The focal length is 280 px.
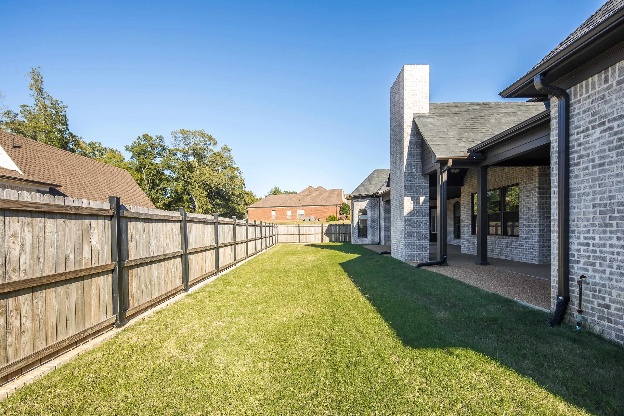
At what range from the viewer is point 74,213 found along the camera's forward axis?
3.36 meters

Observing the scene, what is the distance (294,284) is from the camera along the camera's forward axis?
23.9 feet

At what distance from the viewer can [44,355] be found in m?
2.87

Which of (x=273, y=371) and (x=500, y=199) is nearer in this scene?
(x=273, y=371)

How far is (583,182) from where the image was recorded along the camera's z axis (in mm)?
3850

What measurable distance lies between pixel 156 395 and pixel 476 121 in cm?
1186

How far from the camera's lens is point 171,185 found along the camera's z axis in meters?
36.7

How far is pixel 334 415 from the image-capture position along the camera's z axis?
2.27m

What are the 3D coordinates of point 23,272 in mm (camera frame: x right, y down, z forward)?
(-2762, 620, 2711)

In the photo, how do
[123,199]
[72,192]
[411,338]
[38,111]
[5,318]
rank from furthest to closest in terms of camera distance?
[38,111], [123,199], [72,192], [411,338], [5,318]

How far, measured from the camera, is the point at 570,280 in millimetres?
4027

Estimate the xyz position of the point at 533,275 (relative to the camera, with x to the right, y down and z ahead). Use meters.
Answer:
(5.62, 1.72, 7.19)

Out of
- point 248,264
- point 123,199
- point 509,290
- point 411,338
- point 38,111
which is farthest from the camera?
point 38,111

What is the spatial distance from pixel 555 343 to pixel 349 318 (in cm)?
261

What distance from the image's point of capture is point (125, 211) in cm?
436

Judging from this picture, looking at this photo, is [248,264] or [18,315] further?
[248,264]

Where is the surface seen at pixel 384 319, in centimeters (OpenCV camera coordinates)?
(115, 177, 448)

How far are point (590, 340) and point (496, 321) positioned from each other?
0.99 meters

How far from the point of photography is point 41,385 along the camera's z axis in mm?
2580

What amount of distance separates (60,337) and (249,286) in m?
4.23

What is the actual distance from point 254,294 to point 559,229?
5.56 m

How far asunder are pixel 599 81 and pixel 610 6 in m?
1.15

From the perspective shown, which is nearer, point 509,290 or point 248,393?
point 248,393
